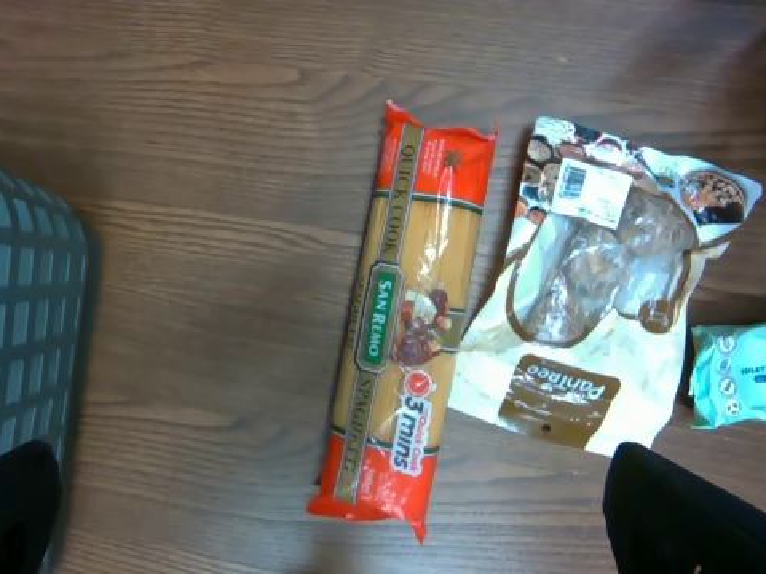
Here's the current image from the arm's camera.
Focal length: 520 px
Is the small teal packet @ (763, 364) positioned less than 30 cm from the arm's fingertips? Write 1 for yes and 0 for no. 0
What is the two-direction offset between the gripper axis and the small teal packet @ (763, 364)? right by 30.4 cm, down by 13.1 cm
